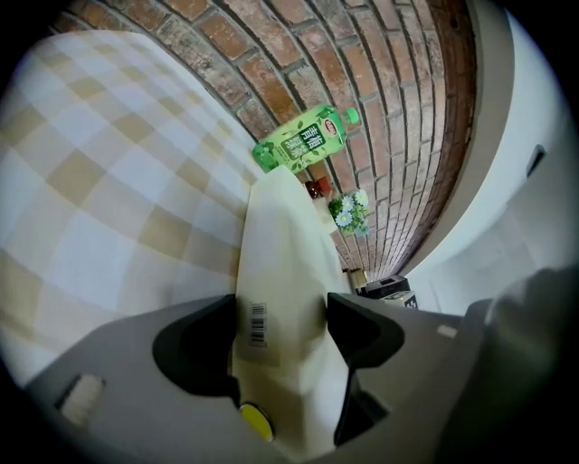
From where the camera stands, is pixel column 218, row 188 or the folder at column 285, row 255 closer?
the folder at column 285, row 255
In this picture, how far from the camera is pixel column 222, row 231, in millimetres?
121mm
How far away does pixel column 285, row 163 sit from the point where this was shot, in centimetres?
24.3cm
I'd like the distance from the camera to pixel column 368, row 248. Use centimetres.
82.7cm
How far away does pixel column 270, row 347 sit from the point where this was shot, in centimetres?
6.1cm
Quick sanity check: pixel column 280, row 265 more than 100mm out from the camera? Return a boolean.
false
